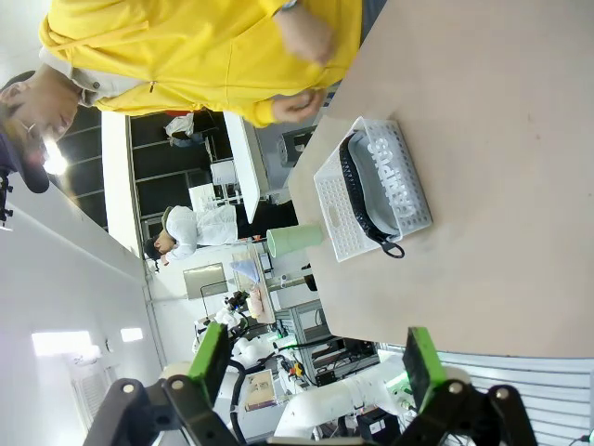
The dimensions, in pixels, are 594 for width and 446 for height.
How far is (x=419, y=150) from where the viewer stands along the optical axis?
1.669 feet

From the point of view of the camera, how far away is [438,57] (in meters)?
0.41

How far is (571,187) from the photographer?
0.874ft

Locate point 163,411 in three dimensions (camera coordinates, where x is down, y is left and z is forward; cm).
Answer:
(5.8, 4.2, 9.5)

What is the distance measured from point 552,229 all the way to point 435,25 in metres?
0.32

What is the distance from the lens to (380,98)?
572mm

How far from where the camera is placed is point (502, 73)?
1.041 feet

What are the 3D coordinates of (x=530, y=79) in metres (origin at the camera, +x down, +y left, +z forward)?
(-0.171, -0.265, 0.282)

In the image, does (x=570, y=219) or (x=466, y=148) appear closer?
(x=570, y=219)

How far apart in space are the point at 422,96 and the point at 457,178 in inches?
5.48

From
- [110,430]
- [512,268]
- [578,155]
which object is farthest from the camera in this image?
[512,268]

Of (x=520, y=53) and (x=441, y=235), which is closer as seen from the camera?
(x=520, y=53)

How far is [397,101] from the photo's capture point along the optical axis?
52.8 cm

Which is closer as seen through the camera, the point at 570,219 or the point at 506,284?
the point at 570,219

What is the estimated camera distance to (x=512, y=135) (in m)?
0.33

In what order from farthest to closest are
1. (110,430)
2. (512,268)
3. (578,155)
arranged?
(512,268) > (578,155) > (110,430)

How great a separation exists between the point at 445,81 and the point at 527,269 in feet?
0.91

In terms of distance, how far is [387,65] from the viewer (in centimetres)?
52.2

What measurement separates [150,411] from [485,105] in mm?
448

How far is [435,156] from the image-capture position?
0.47 m

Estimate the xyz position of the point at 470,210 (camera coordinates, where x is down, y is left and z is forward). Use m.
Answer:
(-0.032, -0.250, 0.430)

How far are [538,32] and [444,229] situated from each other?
0.33 m

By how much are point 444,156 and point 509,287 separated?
209 millimetres
